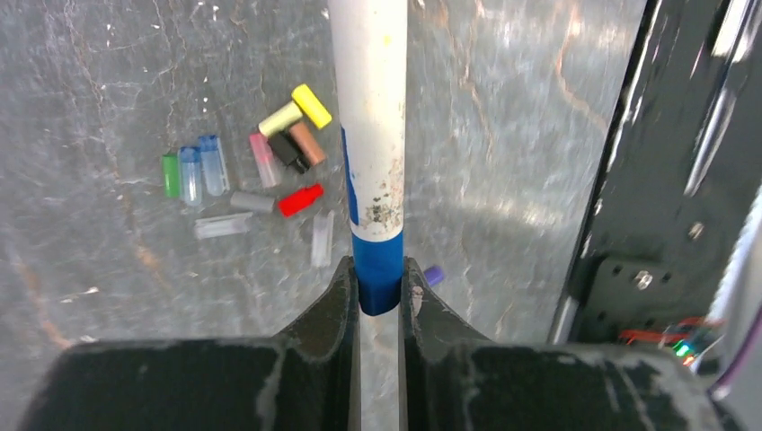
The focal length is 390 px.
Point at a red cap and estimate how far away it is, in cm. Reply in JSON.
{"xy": [305, 197], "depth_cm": 28.1}
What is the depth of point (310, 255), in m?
0.305
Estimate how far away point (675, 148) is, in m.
0.281
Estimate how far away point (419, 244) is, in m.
0.302
